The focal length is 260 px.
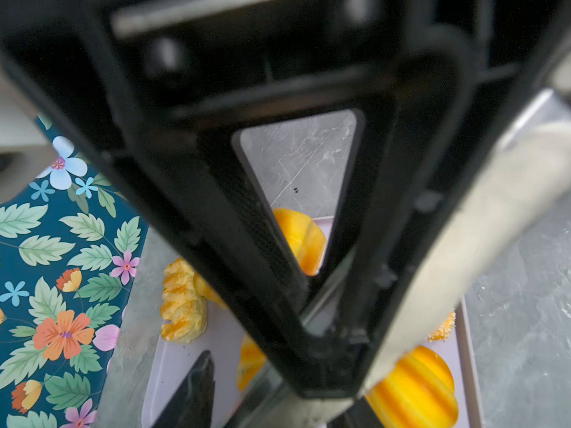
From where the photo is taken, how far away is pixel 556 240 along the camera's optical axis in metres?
0.229

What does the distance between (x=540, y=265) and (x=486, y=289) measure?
4.3 centimetres

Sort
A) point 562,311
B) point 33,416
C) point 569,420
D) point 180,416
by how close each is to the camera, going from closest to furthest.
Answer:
point 180,416
point 569,420
point 562,311
point 33,416

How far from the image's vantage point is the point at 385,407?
0.194 metres

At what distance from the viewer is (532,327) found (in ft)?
0.703

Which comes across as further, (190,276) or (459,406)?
(190,276)

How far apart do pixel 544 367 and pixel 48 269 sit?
60.7 cm

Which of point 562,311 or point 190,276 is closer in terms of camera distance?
point 562,311

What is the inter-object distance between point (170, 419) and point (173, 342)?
1.051ft

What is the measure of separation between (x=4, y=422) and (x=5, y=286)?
0.571 feet

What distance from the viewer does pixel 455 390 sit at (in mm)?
217

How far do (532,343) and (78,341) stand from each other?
590 mm

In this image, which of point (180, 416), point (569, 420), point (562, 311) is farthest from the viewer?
point (562, 311)

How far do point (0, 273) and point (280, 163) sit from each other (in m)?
0.435

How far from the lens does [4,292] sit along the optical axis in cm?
33.9

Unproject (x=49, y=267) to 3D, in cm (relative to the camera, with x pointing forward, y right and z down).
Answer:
(38.9, -38.4, 8.2)

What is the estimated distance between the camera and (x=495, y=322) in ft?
0.738

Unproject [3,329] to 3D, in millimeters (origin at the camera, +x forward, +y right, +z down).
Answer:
(334, -403, 155)

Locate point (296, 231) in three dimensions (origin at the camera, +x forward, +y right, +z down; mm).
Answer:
(264, 10, 17)

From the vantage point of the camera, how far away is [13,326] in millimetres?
343

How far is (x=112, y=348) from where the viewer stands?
0.451m

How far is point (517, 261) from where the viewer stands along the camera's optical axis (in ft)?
0.768

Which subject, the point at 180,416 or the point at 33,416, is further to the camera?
the point at 33,416
